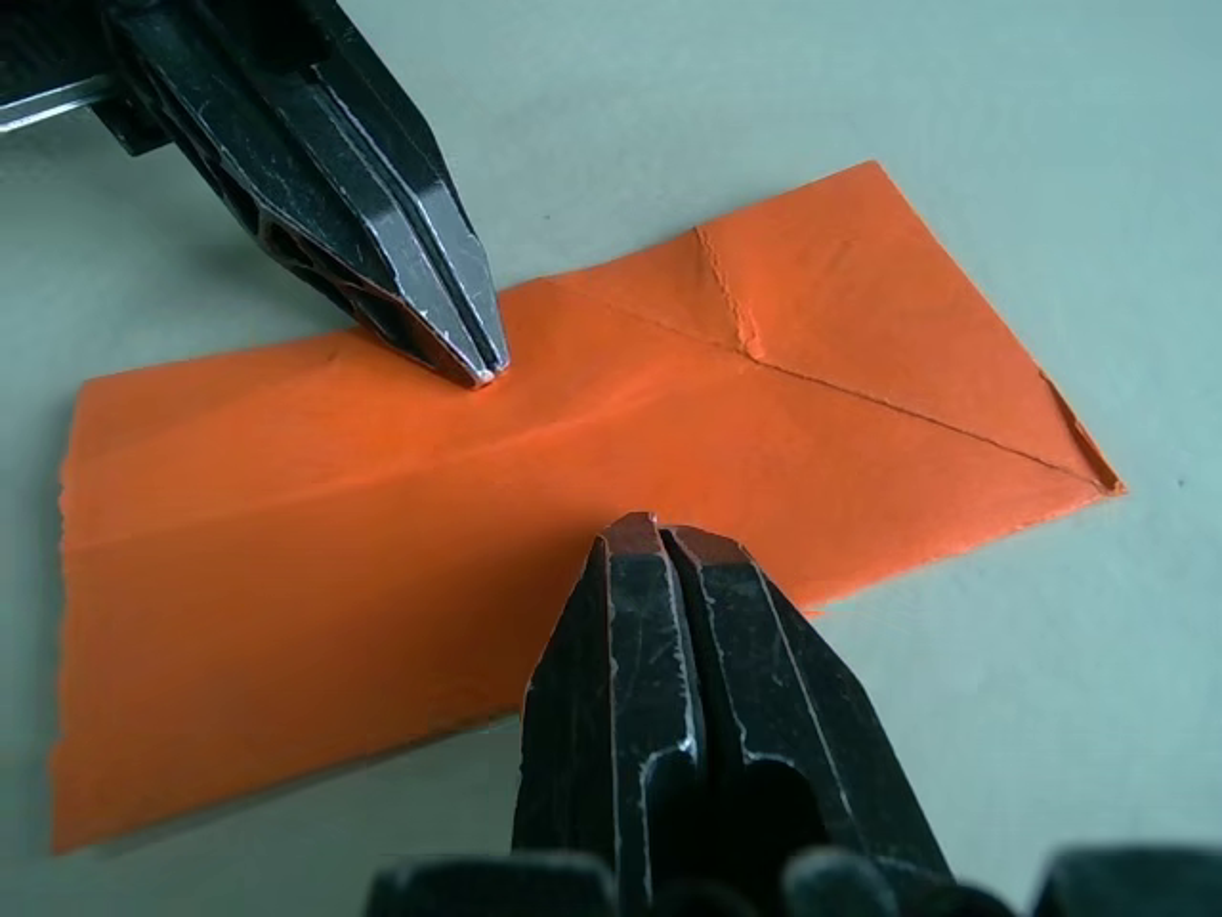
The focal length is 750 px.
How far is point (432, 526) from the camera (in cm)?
10.9
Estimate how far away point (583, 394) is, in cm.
11.9
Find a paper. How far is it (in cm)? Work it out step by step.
Pixel: (325, 545)
Edges: (66, 619), (1005, 326)
Size in the image = sqrt((1005 - 66)**2 + (619 - 326)**2) = 984 px
Actual size ~ 14.7 cm
Depth = focal length * actual size / size in the image = 750 * 14.7 / 984 = 11.2 cm
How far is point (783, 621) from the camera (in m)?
0.071
